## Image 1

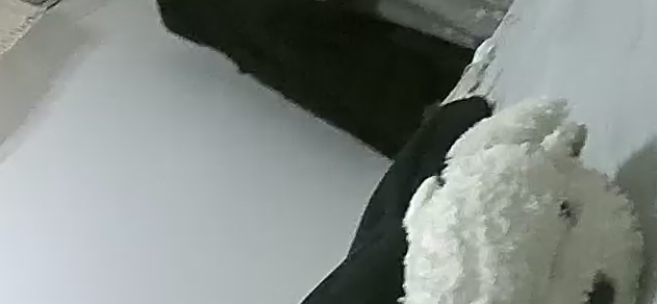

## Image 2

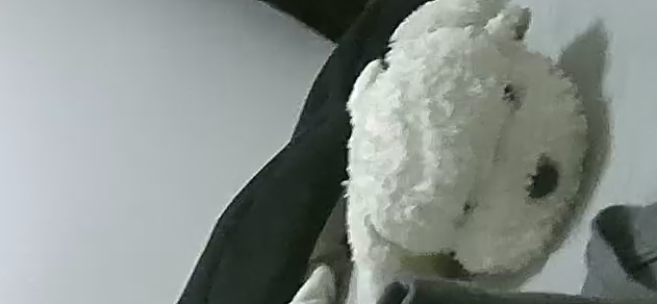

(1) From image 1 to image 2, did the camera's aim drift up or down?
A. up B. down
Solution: B
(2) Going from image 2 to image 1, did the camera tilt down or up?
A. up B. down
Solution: A
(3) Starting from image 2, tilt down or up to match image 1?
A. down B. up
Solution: B
